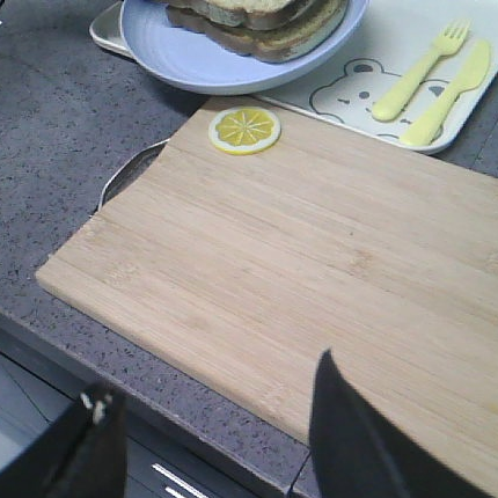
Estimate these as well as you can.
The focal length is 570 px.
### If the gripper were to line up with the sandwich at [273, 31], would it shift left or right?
right

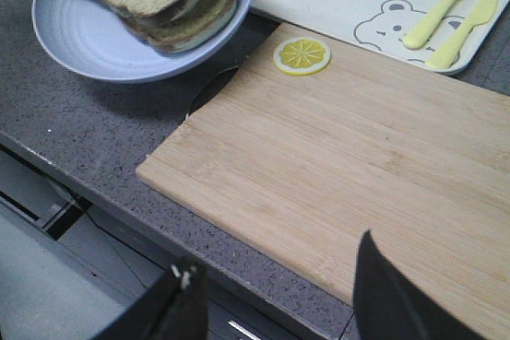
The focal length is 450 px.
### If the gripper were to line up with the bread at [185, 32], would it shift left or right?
left

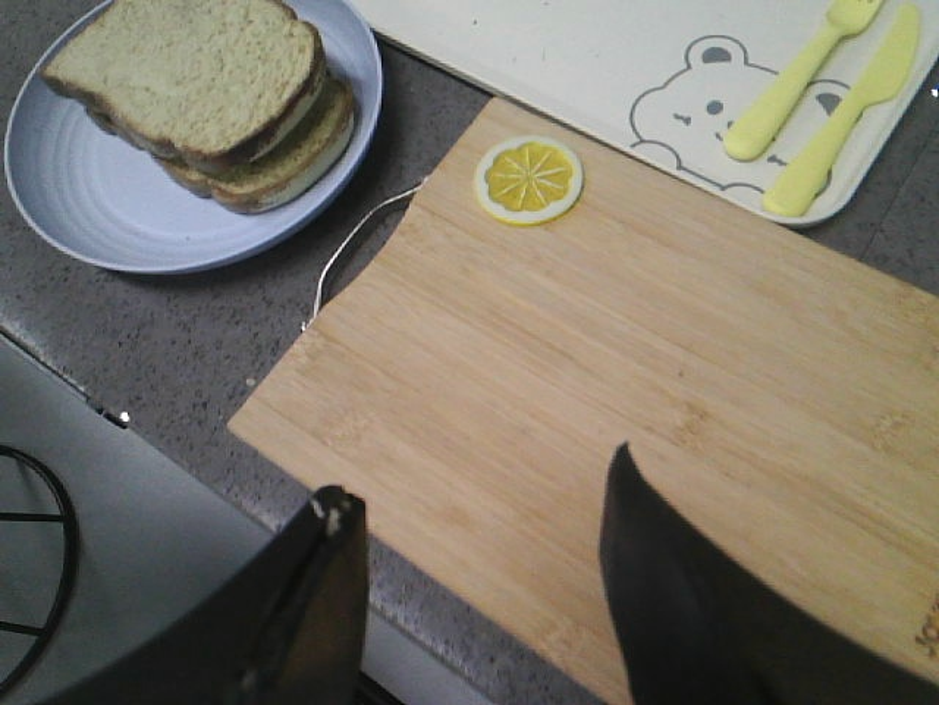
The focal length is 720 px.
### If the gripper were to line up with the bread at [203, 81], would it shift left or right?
left

